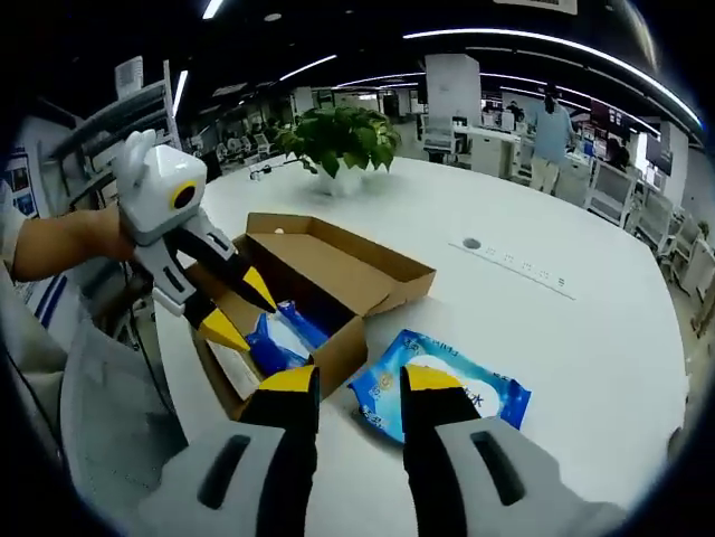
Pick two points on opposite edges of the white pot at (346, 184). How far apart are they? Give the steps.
Actual size ≈ 14.4 cm
Opposite edges: (317, 177), (362, 177)
Size in pixels = 362 - 317 = 45 px
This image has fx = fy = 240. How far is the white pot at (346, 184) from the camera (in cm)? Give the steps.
Depth = focal length × actual size / size in pixels = 240 × 14.4 / 45 = 76.8 cm
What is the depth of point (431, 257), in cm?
43.1
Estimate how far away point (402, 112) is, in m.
4.906
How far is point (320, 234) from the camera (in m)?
0.482
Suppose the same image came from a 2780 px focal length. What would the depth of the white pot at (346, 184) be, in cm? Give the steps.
Depth = focal length × actual size / size in pixels = 2780 × 14.4 / 45 = 889.6 cm
